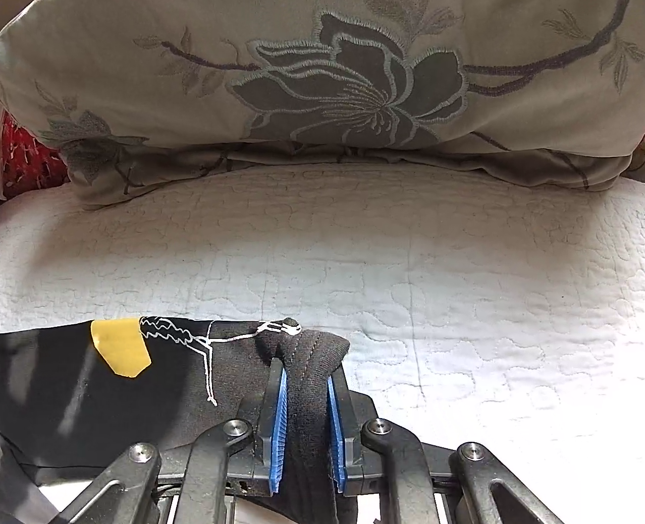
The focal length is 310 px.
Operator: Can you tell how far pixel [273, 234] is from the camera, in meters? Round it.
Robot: about 0.23 m
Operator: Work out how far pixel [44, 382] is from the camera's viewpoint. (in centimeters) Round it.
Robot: about 18 cm
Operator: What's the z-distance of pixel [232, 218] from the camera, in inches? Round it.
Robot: about 10 in
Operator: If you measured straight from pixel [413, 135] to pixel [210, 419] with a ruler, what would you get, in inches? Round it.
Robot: about 9 in
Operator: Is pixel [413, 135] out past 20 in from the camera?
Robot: no
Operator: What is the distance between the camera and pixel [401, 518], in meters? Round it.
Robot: about 0.05 m
